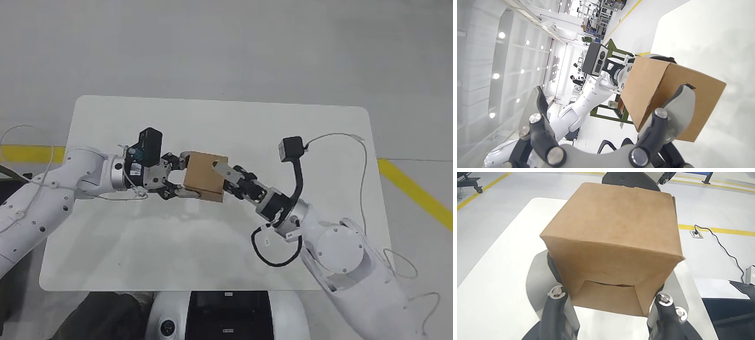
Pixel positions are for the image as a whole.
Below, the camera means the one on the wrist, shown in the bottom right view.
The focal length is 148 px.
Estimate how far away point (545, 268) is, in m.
0.097
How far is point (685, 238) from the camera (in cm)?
157.7
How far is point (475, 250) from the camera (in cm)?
122.6
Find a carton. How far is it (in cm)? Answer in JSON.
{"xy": [614, 232], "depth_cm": 8.7}
